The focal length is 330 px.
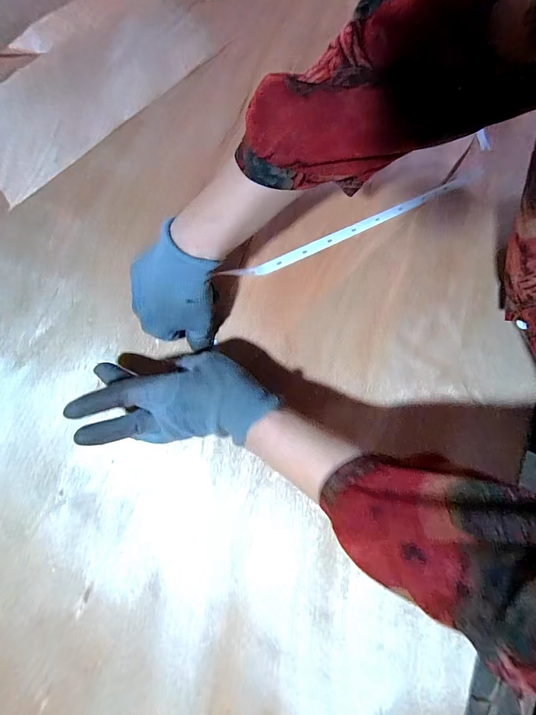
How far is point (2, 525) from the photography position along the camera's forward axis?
377 millimetres

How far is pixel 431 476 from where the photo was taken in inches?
9.20

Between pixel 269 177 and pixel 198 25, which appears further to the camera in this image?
pixel 198 25

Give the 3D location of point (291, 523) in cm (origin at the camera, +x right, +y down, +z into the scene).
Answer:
(2.6, 15.3, 35.4)

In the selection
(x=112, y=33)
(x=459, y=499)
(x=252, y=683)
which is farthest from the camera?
(x=112, y=33)

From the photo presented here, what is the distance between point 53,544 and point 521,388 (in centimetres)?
51.4

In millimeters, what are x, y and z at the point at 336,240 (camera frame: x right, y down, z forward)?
(83, -144, 370)

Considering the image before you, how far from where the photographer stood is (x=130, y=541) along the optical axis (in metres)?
0.359

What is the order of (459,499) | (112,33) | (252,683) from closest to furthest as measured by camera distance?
(459,499) → (252,683) → (112,33)

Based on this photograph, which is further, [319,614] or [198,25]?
[198,25]

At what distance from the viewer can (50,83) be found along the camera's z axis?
1.333 feet

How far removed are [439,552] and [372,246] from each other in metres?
0.292

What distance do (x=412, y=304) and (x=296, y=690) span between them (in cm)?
37.9

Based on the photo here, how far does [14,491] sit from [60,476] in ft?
0.159

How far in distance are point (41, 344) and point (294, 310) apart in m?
0.283

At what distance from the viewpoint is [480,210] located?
371 mm

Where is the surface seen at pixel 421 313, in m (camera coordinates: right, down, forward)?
(0.174, -0.055, 0.359)

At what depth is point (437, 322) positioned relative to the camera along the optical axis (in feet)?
1.185

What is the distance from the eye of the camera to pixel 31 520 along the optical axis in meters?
0.372

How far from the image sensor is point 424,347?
1.185 feet

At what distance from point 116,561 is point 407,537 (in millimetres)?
275

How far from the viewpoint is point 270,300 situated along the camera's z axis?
0.365m

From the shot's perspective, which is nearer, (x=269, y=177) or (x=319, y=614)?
(x=269, y=177)
